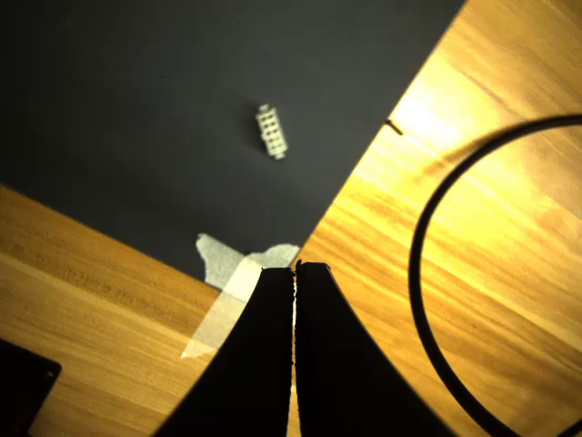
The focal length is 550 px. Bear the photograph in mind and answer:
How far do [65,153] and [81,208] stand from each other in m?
0.028

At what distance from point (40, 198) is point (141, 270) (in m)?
0.062

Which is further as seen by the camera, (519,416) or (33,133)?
(519,416)

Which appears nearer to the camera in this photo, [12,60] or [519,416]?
[12,60]

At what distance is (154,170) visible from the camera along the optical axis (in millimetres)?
282

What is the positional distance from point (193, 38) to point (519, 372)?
27.5cm

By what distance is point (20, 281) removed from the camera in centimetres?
29.1

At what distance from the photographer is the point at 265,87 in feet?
0.903

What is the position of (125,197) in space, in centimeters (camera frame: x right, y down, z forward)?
(-8.5, -1.1, 28.4)

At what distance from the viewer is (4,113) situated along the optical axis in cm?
26.4

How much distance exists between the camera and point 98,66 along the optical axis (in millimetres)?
263

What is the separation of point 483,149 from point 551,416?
19.2 cm

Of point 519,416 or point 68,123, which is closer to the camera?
point 68,123

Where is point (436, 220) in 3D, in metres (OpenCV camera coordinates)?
(0.081, 0.002, 0.308)

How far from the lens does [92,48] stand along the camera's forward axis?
0.260 meters

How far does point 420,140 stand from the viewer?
29.4 cm

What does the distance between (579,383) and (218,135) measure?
277 mm

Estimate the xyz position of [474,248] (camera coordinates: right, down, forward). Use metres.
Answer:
(0.104, 0.017, 0.316)

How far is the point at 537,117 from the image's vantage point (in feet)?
0.974

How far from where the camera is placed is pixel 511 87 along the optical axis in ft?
0.952

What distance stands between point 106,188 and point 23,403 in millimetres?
125
